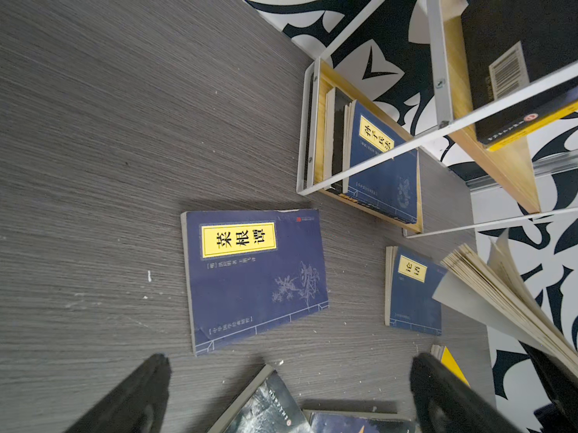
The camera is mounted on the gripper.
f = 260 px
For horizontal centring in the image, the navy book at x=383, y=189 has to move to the left.
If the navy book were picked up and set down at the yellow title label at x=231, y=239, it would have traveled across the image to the left.
